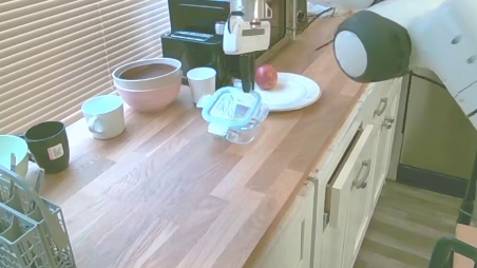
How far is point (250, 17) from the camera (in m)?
0.960
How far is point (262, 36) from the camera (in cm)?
103.8
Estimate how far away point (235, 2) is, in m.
0.966
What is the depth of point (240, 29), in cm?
93.2
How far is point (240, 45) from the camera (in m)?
0.939
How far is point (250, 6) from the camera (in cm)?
95.5
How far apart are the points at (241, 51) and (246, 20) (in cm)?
7.6
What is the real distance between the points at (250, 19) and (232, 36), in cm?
7.9
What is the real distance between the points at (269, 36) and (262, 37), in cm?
4.4
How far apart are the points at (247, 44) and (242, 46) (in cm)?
2.7
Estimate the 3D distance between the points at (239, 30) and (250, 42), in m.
0.067
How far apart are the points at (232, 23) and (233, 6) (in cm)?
6.7
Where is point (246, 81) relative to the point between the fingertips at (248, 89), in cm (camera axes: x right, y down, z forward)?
-0.6, -1.8, -1.2
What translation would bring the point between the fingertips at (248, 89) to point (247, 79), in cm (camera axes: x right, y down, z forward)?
-0.4, -2.3, -1.6
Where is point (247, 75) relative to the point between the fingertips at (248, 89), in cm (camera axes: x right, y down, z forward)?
-0.4, -3.3, -2.0
